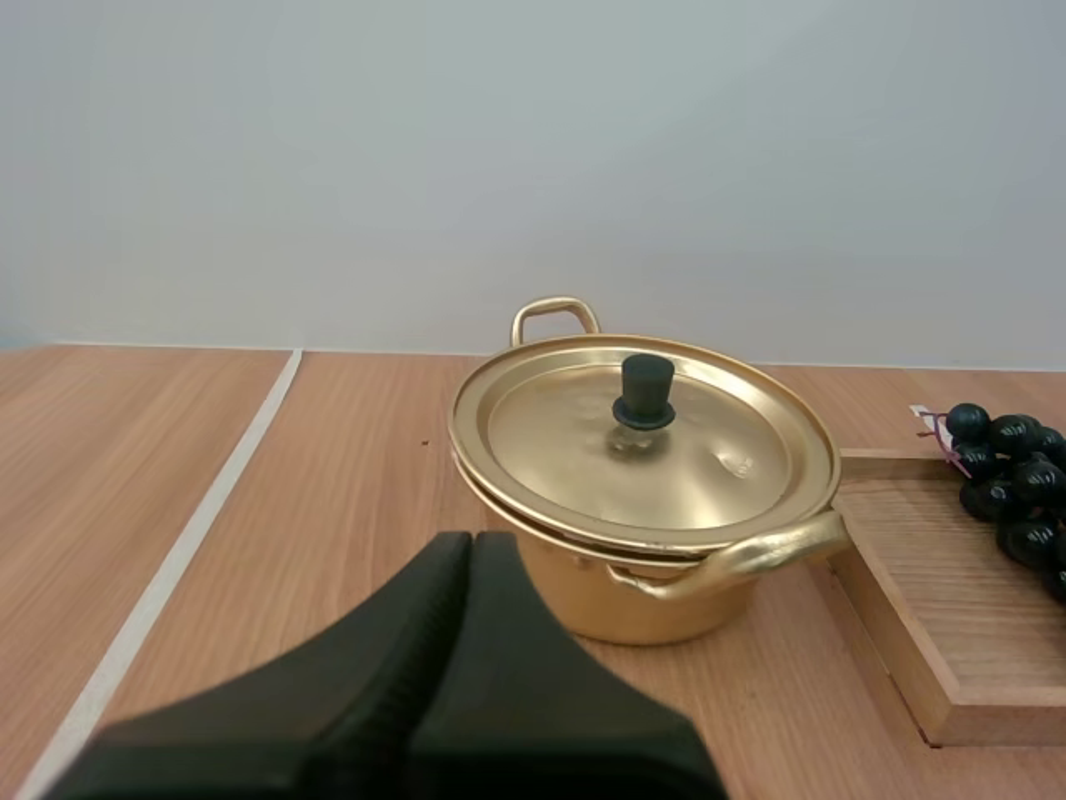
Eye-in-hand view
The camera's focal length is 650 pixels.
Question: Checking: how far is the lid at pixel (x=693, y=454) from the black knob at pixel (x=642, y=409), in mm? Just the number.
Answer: 29

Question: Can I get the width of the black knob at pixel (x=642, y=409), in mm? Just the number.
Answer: 20

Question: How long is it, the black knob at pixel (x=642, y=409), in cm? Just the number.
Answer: 3.2

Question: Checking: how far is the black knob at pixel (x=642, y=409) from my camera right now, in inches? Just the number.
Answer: 10.9

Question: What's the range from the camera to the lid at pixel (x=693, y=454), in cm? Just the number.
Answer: 26.8

